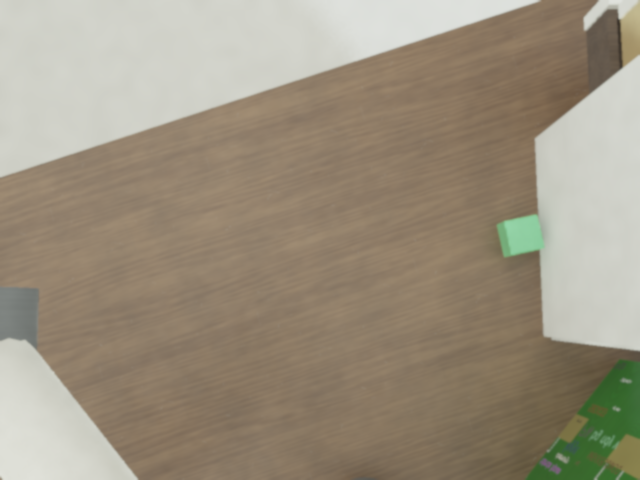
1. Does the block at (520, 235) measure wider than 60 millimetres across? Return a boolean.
false
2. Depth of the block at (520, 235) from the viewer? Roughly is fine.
around 820 millimetres
